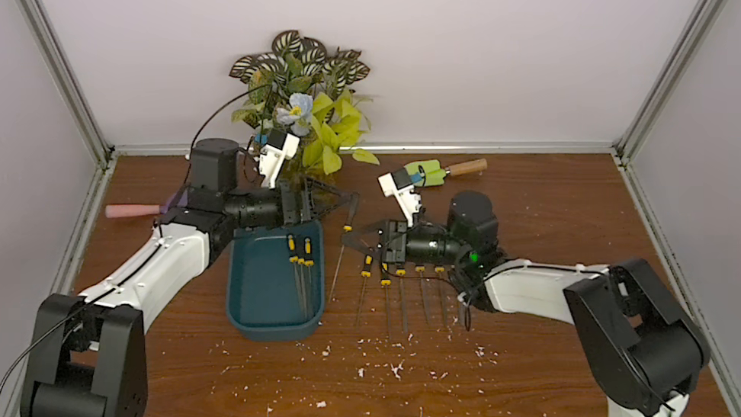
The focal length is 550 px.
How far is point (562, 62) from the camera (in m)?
1.101
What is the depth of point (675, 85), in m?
1.099
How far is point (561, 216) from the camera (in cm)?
113.2
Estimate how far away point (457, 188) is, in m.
1.181
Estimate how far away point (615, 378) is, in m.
0.537
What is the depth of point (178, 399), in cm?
89.1
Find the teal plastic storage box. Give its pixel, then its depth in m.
(271, 299), 0.998 m
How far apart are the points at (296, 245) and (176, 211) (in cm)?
38.0
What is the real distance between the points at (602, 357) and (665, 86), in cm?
78.8
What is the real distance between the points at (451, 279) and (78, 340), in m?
0.485
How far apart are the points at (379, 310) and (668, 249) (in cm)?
62.6
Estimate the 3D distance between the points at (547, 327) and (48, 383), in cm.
79.7
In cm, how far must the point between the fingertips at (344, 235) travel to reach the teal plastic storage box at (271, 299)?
22.9
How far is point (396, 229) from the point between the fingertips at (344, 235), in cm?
8.3
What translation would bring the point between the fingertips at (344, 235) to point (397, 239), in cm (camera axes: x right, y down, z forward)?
7.6, 0.3, -5.8
